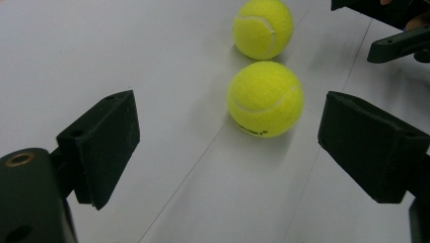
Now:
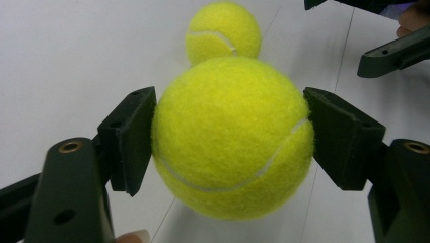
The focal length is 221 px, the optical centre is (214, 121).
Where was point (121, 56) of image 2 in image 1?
[177, 32]
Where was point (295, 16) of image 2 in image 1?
[320, 20]
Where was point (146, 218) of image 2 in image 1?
[195, 146]
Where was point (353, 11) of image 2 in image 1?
[370, 21]
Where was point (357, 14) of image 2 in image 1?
[373, 24]
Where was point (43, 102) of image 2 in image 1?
[119, 57]
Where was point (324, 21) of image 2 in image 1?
[344, 27]
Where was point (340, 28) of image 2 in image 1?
[357, 34]
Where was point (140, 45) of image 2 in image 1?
[192, 25]
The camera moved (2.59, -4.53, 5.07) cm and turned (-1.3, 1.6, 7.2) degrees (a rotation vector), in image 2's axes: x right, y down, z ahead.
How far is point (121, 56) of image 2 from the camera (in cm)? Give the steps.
Match in image 1: (177, 32)
Lens distortion: small
Without the rotation = (177, 32) rotated by (1.3, -1.6, -7.2) degrees = (159, 31)
Parallax in x = 159 - 121 = 38 px
Pixels from centre = 159 - 214 = -55 px
Depth = (focal length * move right - pixels from centre * move ahead) / parallax = (221 * 2.59 - (-55) * 5.07) / 38 = (572.39 - (-278.85)) / 38 = 851.24 / 38 = 22.4 cm
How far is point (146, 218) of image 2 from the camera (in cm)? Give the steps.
Match in image 1: (195, 146)
Lens distortion: small
Without the rotation = (195, 146) rotated by (1.3, -1.6, -7.2) degrees = (192, 144)
Parallax in y = 144 - 218 = -74 px
Pixels from centre = 144 - 121 = 23 px
Depth = (focal length * move down - pixels from centre * move ahead) / parallax = (221 * (-4.53) - 23 * 5.07) / (-74) = (-1001.13 - 116.61) / (-74) = -1117.74 / (-74) = 15.1 cm
